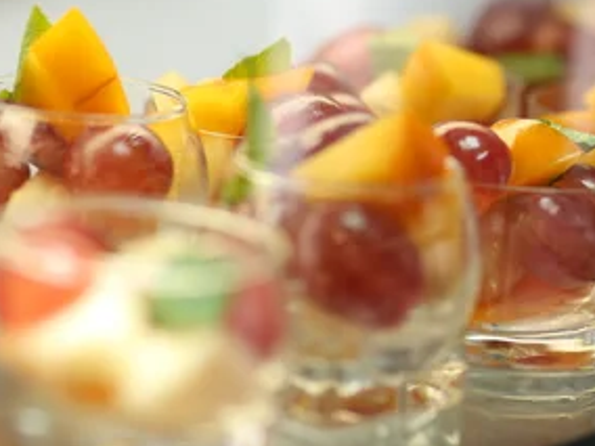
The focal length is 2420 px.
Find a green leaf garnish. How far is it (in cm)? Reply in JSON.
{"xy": [252, 147], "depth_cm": 50.1}
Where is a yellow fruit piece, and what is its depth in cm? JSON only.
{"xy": [380, 155], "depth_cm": 48.7}
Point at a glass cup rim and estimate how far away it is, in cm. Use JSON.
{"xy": [164, 210], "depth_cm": 46.7}
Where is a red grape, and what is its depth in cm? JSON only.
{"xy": [357, 262], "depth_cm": 47.8}
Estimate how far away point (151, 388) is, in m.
0.445
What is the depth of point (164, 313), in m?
0.441
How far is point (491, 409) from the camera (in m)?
0.520
